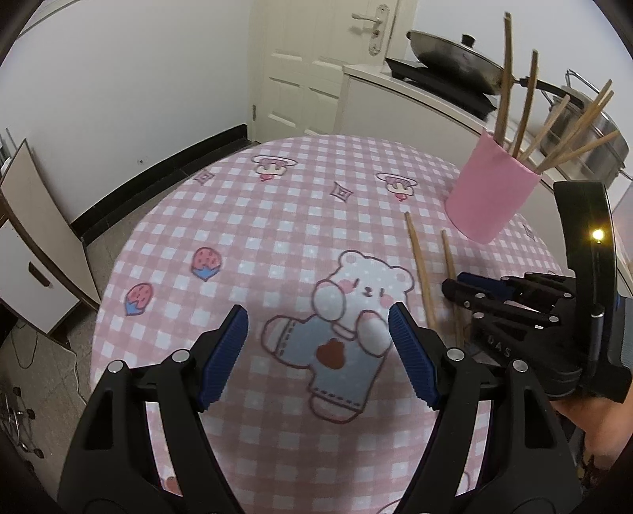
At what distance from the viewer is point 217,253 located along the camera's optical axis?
18.6 cm

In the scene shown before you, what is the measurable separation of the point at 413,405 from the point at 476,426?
0.209 feet

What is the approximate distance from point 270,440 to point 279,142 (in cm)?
32.1

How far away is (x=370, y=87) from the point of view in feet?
1.49

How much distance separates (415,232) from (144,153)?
1466 mm

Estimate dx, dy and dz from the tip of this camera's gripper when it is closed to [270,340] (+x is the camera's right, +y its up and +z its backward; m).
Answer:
(-0.031, -0.029, -0.020)

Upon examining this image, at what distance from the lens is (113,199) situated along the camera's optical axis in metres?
1.02

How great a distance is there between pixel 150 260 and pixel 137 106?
50.33 inches

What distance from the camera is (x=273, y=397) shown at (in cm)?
12.7

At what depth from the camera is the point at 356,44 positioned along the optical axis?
0.78 metres

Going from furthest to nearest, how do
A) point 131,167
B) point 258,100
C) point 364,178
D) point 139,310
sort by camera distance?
point 258,100
point 131,167
point 364,178
point 139,310

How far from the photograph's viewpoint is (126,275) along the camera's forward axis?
0.518 ft

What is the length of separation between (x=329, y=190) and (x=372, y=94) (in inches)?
14.31

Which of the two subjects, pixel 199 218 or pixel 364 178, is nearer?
pixel 199 218

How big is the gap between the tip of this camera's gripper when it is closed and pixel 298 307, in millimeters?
41

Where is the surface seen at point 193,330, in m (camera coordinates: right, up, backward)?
(-0.086, -0.059, -0.144)

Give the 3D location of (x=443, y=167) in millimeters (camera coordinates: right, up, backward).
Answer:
(192, 117, -329)

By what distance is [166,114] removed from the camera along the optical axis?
1035mm

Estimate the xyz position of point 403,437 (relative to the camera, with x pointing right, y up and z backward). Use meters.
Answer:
(0.055, -0.126, -0.115)

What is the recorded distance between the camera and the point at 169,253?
0.18m

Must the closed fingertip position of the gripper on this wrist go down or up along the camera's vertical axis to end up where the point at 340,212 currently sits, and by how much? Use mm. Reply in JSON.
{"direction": "up", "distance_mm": 65}

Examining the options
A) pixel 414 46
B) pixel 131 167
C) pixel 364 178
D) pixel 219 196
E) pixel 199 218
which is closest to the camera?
pixel 199 218

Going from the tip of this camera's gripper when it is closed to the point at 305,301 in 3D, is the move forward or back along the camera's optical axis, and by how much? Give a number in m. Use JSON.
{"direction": "forward", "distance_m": 0.041}

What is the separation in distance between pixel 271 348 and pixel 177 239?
124 millimetres

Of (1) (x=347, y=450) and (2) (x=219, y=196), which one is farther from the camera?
(2) (x=219, y=196)

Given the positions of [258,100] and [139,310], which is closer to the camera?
[139,310]

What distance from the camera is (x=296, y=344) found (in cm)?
15.1
